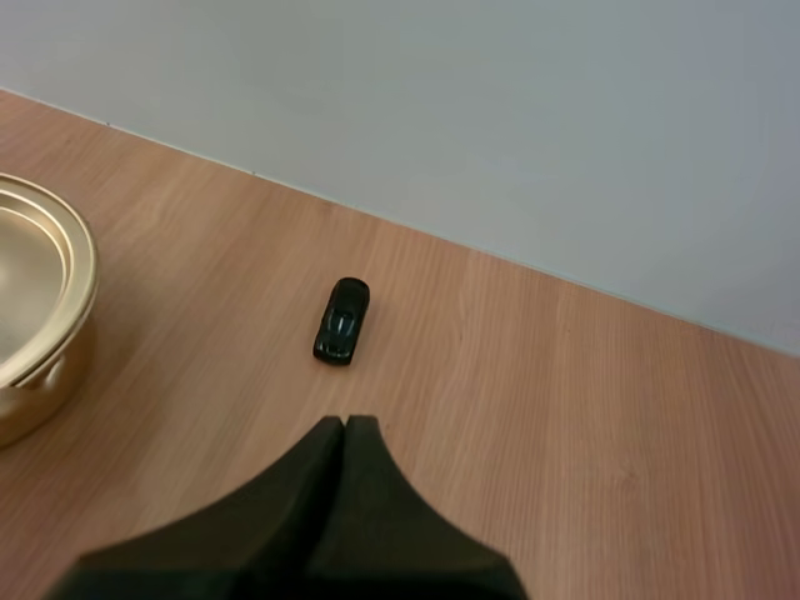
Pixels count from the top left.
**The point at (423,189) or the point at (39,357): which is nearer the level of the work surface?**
point at (423,189)

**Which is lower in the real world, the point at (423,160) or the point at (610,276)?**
point at (610,276)

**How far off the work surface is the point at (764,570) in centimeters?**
0.0

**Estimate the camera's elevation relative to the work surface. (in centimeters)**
29.3

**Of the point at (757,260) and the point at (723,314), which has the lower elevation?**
point at (723,314)

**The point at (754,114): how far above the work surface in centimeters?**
17.4

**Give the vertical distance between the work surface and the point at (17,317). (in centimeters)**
7.1

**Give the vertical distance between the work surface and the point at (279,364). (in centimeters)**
0.0

